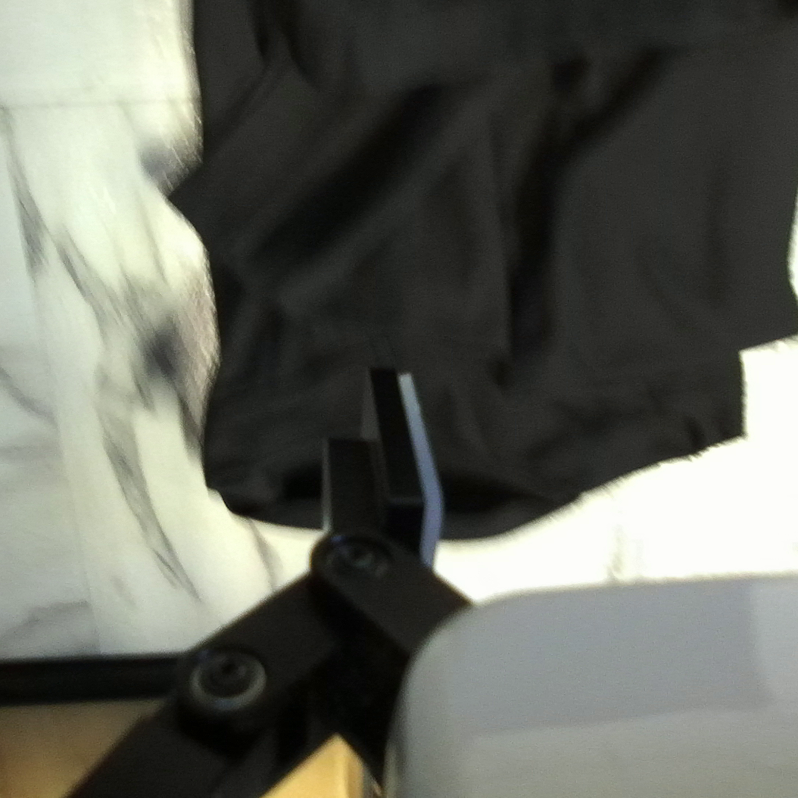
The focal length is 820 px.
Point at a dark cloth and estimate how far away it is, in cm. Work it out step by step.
Position in the image: (486, 200)
Opposite edges: (209, 259), (787, 259)
Apparent size = 787 - 209 = 578 px
Real size ~ 24.8 cm
Depth = focal length * real size / apparent size = 820 * 24.8 / 578 = 35.2 cm
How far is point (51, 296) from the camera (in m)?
0.378
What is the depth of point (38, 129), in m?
0.345
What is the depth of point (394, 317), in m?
0.352
